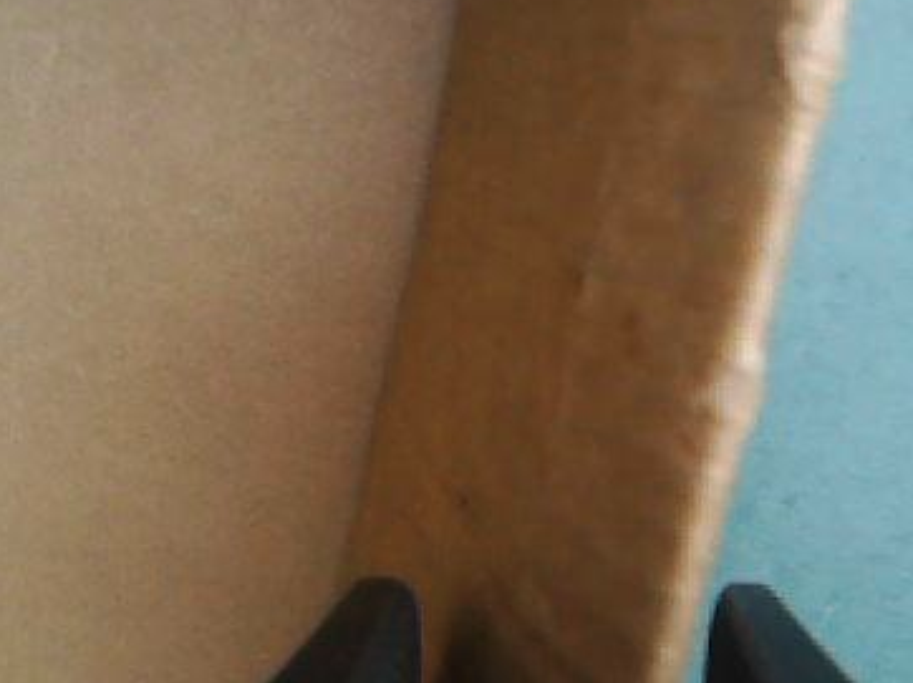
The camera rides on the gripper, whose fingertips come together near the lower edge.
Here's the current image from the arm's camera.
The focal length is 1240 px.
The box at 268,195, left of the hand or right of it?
left
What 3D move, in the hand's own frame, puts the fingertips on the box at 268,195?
left: 0.042 meters, up: 0.030 meters and forward: 0.072 meters
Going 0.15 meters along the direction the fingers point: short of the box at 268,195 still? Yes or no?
no
